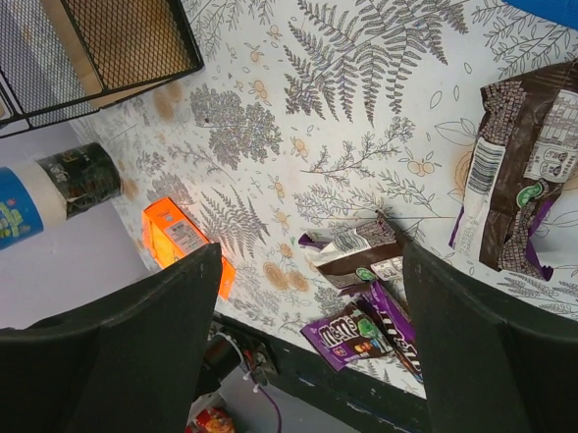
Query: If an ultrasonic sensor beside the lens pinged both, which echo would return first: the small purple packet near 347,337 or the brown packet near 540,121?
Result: the brown packet
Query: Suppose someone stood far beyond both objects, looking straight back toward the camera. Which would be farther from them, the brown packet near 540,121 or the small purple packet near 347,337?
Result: the brown packet
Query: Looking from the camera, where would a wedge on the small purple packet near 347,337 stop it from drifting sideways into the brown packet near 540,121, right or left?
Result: right
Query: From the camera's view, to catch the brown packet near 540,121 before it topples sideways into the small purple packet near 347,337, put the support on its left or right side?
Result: left
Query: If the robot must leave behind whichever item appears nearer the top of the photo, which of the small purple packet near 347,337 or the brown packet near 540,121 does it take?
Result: the small purple packet
